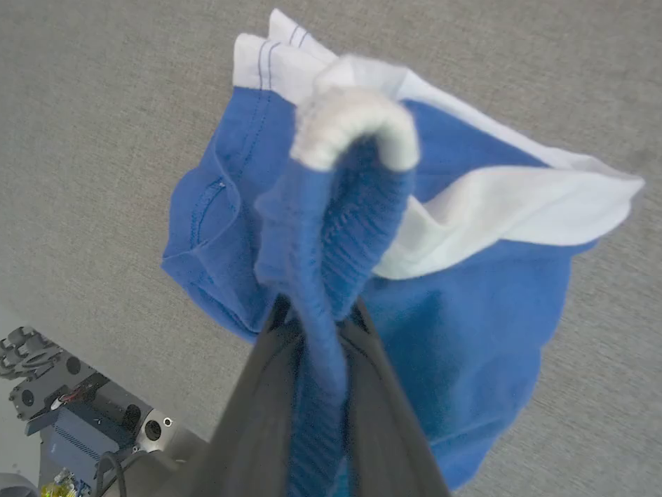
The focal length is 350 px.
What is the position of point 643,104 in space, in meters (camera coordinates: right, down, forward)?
(0.135, -0.062, 0.154)

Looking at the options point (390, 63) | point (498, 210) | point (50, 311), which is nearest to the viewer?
point (498, 210)

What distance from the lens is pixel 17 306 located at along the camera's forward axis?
22.2 cm

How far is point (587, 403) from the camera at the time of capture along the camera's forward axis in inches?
6.45

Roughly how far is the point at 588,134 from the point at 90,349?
302mm

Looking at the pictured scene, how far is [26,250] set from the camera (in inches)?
8.42

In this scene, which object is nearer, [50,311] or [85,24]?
[85,24]

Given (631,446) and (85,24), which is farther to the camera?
(85,24)

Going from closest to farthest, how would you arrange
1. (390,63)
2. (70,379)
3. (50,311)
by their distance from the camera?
1. (390,63)
2. (50,311)
3. (70,379)

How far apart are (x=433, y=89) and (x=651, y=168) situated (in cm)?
9.9

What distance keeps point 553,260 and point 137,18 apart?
0.250 m

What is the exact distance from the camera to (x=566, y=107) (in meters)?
0.158

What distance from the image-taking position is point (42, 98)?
7.84 inches

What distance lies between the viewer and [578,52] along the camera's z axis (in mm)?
157

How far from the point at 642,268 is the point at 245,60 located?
0.665ft

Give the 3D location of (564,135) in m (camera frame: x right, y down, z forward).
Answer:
(0.103, -0.050, 0.158)

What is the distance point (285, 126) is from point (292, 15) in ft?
0.193

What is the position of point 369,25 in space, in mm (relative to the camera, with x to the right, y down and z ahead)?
(19, -108, 168)

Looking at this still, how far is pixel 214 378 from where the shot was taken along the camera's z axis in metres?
0.200

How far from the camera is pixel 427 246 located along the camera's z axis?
0.472 feet

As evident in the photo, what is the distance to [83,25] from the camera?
0.192 meters

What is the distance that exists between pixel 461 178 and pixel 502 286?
51 mm
